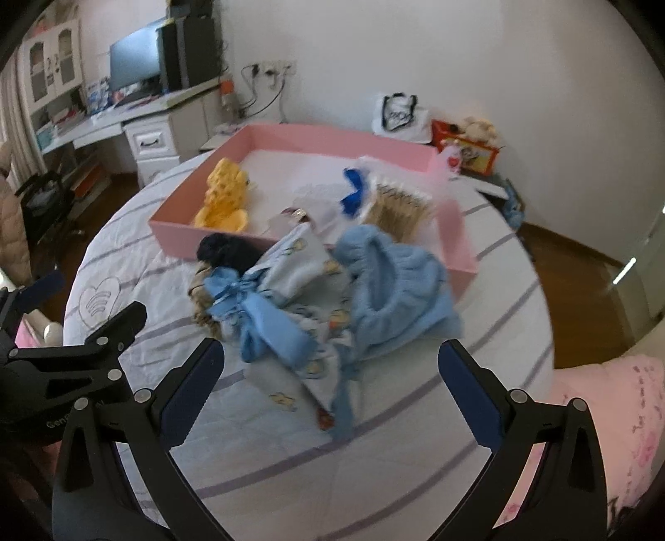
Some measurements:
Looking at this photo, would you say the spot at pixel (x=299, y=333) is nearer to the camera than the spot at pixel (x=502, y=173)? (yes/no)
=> yes
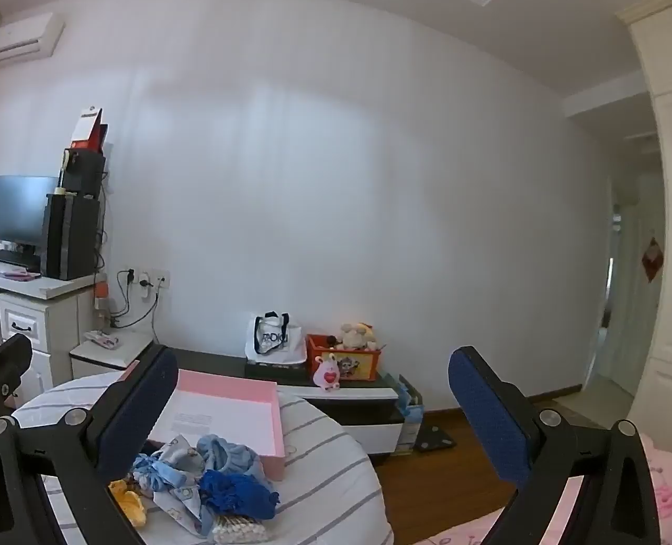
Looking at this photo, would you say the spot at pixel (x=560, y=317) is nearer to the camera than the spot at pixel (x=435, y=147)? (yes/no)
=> no
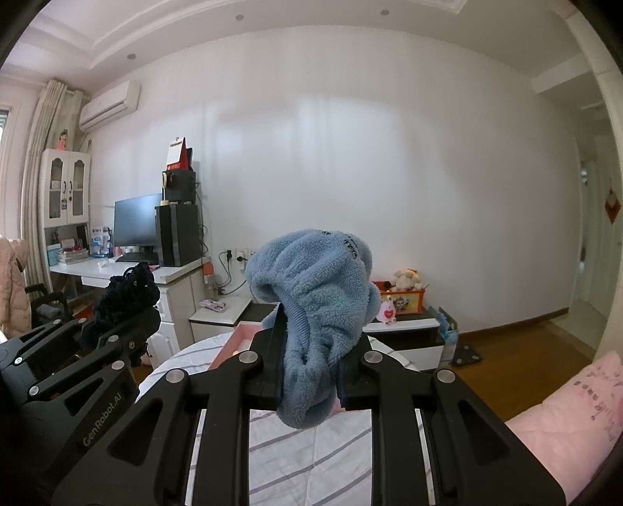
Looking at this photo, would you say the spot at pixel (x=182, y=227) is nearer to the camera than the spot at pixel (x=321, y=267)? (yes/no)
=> no
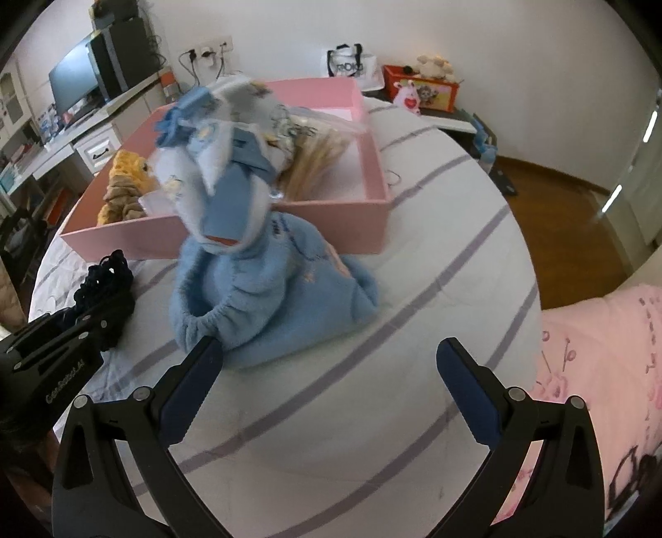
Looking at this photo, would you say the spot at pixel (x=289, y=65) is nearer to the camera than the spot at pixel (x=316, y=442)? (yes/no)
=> no
